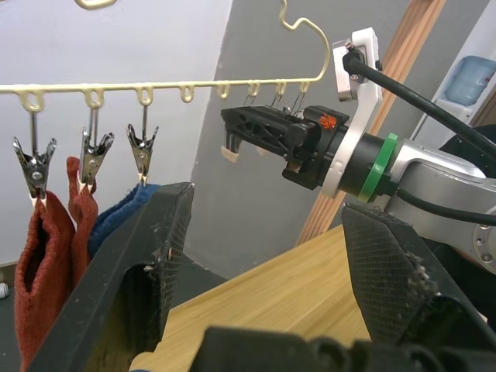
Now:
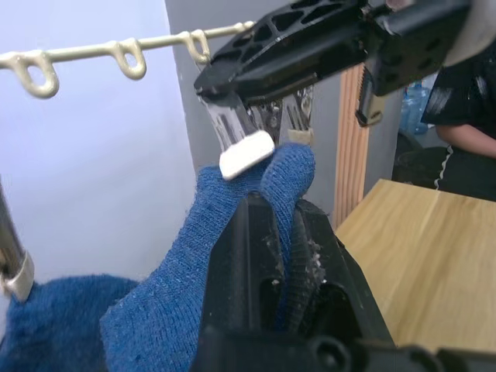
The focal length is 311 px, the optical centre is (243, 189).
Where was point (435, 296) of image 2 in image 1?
[346, 319]
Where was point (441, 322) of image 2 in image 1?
[342, 336]
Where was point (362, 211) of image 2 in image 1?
[322, 240]
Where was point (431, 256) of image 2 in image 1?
hidden
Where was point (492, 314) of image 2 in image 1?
hidden
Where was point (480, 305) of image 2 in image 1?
hidden
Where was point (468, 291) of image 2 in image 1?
hidden
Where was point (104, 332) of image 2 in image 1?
on the gripper
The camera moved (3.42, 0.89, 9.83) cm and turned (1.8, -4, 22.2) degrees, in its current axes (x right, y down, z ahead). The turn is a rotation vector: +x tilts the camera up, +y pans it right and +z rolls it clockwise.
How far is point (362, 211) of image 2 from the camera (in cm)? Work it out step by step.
Same point in image 1: (322, 240)
Lens distortion: small
Corrected for the turn = (322, 240) rotated by (-1.8, 4, -22.2) degrees = (361, 212)
Disparity in x = 361 - 362 = -1 px, too small to triangulate
Depth ≈ 48.5 cm
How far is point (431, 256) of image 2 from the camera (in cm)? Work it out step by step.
Same point in image 1: hidden, so can't triangulate
Depth ≈ 38.0 cm
